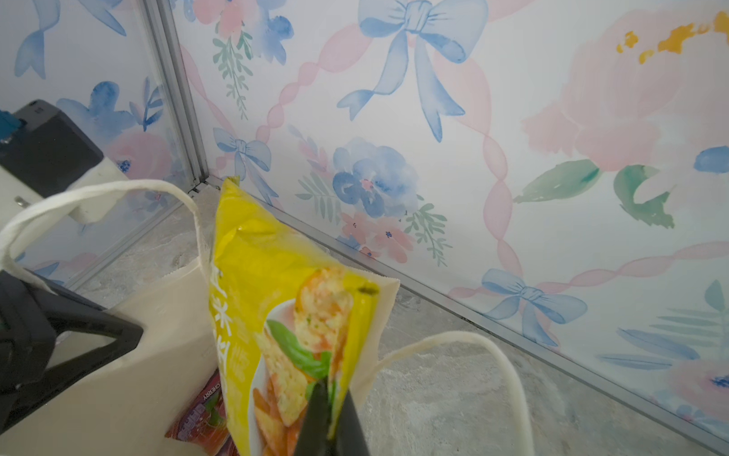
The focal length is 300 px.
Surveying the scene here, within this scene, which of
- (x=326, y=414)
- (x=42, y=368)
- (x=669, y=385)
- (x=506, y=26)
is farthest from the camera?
(x=669, y=385)

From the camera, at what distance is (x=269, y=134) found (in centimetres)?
53.7

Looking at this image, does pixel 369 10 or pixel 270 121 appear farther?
pixel 270 121

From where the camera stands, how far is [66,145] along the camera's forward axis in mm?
128

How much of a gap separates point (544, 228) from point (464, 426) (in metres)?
0.28

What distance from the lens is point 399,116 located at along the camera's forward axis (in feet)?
1.40

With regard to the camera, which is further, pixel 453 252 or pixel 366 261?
pixel 366 261

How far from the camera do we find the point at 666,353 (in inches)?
19.12

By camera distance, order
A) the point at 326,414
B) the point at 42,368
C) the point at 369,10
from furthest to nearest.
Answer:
1. the point at 369,10
2. the point at 42,368
3. the point at 326,414

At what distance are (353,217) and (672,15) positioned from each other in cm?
43.5

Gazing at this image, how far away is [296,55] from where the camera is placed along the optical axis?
42.9cm

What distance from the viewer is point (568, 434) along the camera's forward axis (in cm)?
47.5

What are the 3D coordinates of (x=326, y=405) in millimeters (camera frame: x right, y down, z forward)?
(-11, 44, 81)

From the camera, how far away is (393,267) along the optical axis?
60.9 centimetres

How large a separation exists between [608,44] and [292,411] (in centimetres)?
39.6

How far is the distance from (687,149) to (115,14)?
0.73 m

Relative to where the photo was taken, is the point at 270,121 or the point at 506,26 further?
the point at 270,121

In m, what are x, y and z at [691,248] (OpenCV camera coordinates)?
(0.378, 0.023, 0.392)

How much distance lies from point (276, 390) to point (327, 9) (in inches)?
16.37

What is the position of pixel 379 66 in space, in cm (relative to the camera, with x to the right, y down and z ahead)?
(1.7, -19.5, 39.6)

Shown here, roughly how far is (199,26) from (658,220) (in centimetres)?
67.5

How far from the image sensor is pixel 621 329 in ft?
1.61

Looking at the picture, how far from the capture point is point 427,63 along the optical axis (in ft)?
1.23
